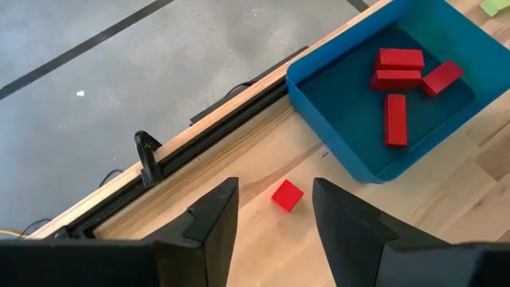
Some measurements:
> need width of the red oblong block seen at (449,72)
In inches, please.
1.2 in
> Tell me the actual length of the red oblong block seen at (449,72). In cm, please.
6.2 cm
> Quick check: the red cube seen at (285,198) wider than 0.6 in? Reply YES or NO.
YES
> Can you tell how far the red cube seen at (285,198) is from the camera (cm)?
31.6 cm
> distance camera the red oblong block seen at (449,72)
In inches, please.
14.7 in
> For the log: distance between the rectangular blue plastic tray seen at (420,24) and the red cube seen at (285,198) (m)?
0.341 m
